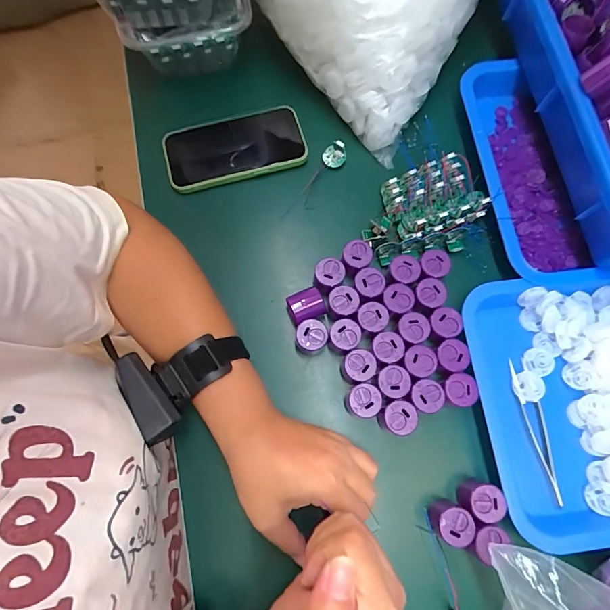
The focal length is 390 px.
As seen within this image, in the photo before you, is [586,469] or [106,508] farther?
[586,469]

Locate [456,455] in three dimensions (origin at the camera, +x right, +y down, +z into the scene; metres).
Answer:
(0.137, 0.136, 0.349)

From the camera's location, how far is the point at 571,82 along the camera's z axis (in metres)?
0.356

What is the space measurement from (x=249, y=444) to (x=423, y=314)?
0.188 m

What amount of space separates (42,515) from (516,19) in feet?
1.998

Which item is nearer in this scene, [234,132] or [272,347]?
[272,347]

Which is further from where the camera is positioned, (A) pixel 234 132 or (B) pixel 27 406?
(A) pixel 234 132

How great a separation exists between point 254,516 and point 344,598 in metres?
0.116

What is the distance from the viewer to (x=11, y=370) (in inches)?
9.49

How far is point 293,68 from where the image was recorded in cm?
43.1

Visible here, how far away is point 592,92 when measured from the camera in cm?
33.8

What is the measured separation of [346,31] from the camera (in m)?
0.367

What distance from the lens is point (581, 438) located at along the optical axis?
34.7cm

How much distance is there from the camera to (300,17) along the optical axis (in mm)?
385

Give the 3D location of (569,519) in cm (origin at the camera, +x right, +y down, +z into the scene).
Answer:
(22.4, 18.1, 32.7)

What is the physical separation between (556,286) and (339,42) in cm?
31.4

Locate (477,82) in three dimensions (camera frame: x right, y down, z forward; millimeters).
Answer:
(192, -247, 430)

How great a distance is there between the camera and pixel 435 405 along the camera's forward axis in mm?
328

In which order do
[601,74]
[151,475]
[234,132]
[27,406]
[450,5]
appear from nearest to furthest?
[27,406] → [151,475] → [601,74] → [450,5] → [234,132]

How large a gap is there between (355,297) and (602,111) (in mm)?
286

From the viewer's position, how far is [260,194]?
429 millimetres

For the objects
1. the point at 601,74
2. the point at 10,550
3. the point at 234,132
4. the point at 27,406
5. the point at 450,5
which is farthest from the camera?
the point at 234,132

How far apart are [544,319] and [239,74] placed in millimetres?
418
